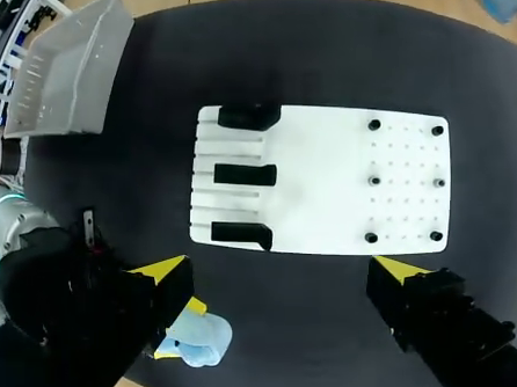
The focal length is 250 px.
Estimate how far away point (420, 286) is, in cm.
6.7
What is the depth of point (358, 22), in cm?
27.2
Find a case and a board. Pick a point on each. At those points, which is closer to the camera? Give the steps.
Case: at (199, 341), depth ≈ 9.6 cm
Board: at (327, 182), depth ≈ 25.2 cm
Compare the depths: 9.6 < 25.2
Answer: case
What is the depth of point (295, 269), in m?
0.254
